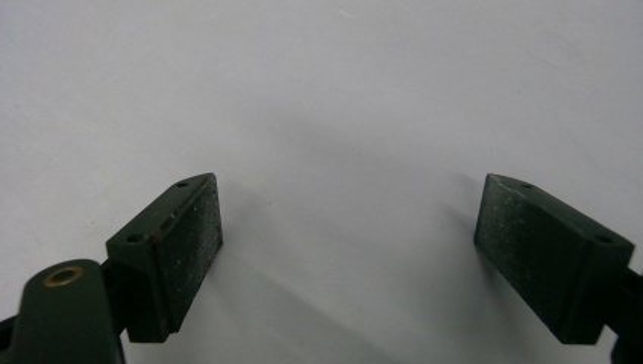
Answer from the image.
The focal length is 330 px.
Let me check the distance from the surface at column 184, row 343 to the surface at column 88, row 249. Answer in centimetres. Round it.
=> 4
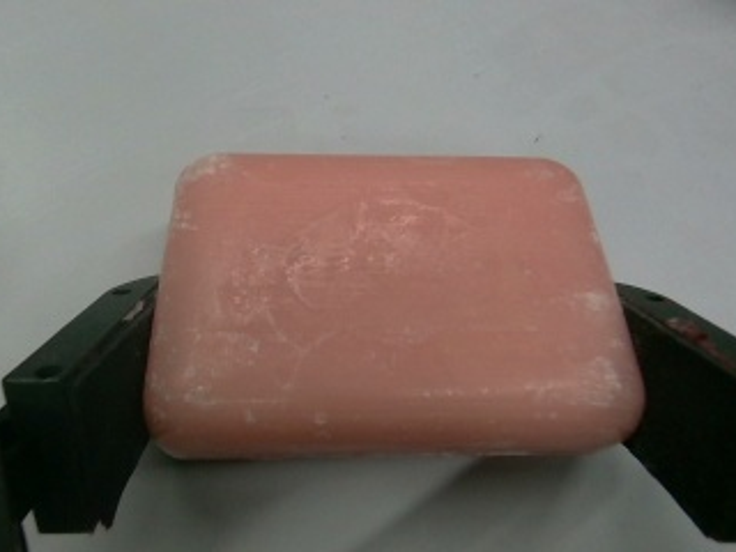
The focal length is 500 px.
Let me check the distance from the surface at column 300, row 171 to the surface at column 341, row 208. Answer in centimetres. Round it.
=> 1
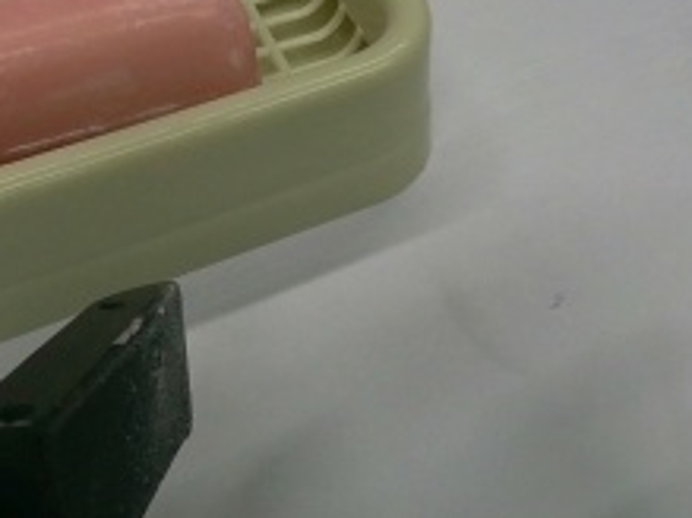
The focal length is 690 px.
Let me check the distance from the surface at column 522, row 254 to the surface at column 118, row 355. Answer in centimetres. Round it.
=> 8
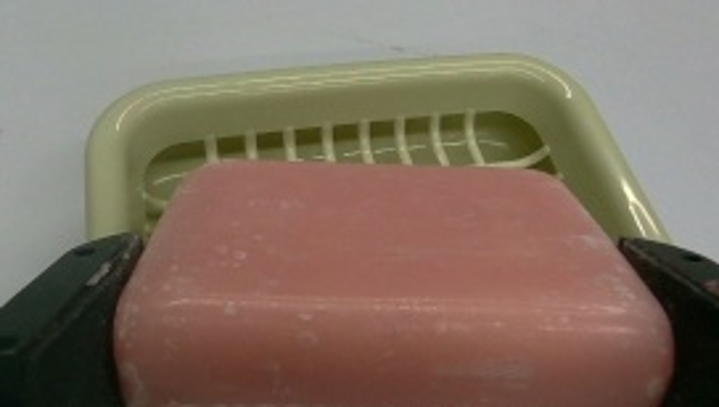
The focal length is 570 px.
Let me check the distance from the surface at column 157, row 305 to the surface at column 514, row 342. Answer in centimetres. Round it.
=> 4
